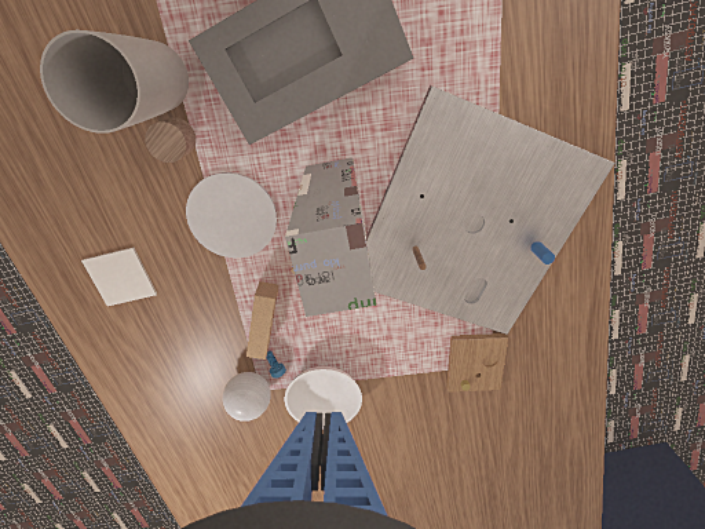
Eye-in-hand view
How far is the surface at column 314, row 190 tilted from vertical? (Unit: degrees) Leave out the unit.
0

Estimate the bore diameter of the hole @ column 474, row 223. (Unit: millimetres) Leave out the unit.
22

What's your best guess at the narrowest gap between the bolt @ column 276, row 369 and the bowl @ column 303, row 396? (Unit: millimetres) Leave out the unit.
13

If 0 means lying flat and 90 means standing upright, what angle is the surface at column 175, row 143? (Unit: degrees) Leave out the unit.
0

